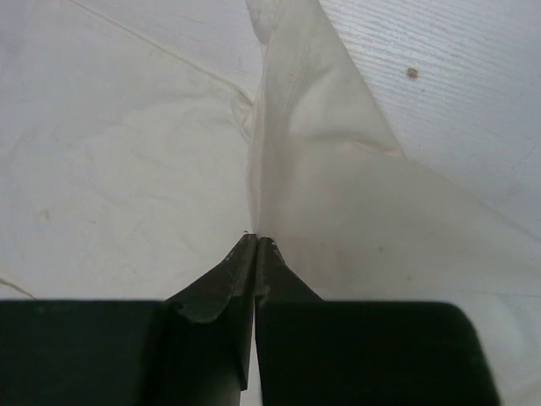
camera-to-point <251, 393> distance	26.7 cm.
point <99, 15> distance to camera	23.5 cm.
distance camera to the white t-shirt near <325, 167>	21.3 cm.
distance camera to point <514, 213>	19.1 cm.
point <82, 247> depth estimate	28.7 cm.
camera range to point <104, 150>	25.8 cm.
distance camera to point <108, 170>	26.1 cm.
